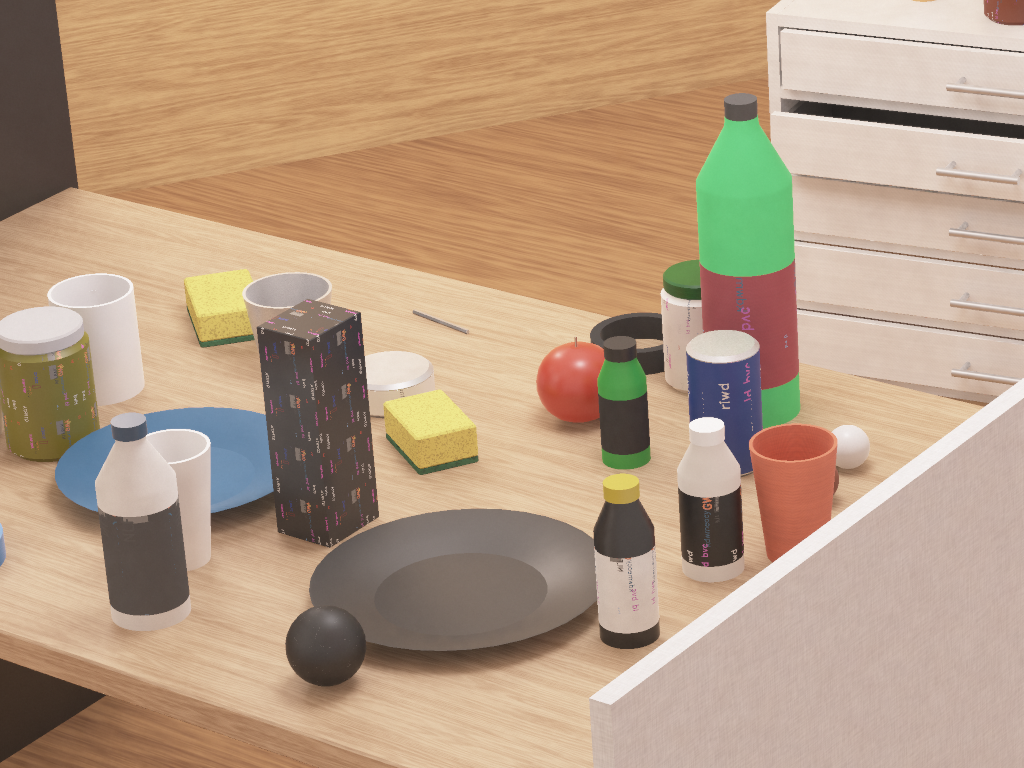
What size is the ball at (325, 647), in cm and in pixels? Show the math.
Actual size ≈ 6.6 cm
Endpoints: (325, 605), (325, 686)
Size in the image = 686 - 605 = 81 px
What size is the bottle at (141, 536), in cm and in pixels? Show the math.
Actual size ≈ 19.0 cm
Endpoints: (127, 413), (153, 629)
Size in the image = sqrt((153 - 127)^2 + (629 - 413)^2) = 218 px
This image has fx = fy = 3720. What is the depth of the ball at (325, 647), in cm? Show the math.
Distance from the camera = focal length * actual size / size in the image = 3720 * 6.6 / 81 = 303.1 cm
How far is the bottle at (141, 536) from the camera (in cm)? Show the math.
Distance from the camera = focal length * actual size / size in the image = 3720 * 19.0 / 218 = 324.2 cm
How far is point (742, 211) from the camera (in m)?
3.360
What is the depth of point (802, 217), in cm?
492.0
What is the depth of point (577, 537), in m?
3.237
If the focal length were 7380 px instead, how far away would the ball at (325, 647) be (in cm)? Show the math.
Distance from the camera = focal length * actual size / size in the image = 7380 * 6.6 / 81 = 601.3 cm
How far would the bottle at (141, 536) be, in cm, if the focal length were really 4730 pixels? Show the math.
Distance from the camera = focal length * actual size / size in the image = 4730 * 19.0 / 218 = 412.2 cm
